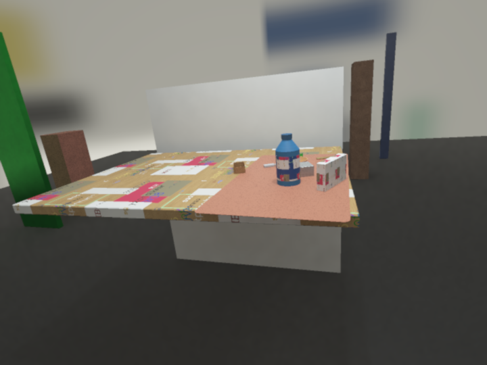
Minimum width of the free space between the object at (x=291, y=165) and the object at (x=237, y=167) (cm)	16.1 cm
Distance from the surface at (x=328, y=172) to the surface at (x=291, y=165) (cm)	9.9 cm
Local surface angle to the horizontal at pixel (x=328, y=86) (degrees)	90°
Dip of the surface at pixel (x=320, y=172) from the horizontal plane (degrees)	90°
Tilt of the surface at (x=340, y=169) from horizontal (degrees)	90°
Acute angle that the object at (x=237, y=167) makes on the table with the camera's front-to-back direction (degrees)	0°
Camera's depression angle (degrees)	17°
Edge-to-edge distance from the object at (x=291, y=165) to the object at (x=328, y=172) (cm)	6.7 cm
